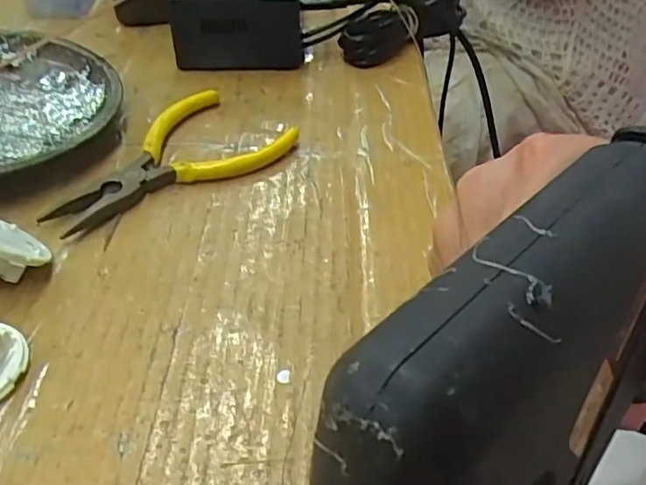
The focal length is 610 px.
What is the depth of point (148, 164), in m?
0.283
